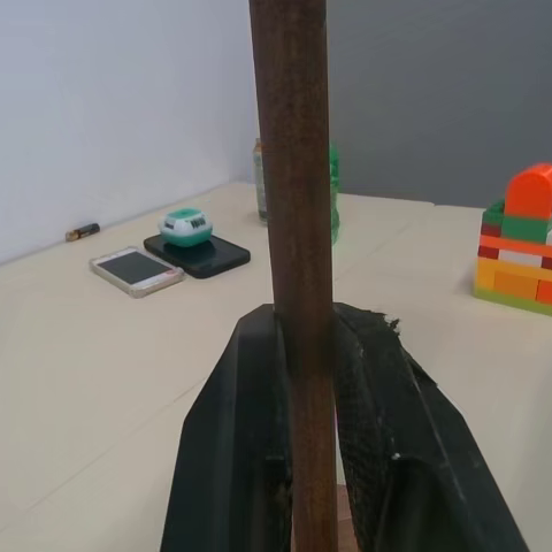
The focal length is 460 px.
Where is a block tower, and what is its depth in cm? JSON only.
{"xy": [527, 250], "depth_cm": 34.8}
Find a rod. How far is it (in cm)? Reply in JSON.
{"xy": [290, 28], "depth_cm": 7.2}
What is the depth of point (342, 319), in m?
0.089
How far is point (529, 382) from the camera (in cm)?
28.2
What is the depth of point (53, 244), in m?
0.623
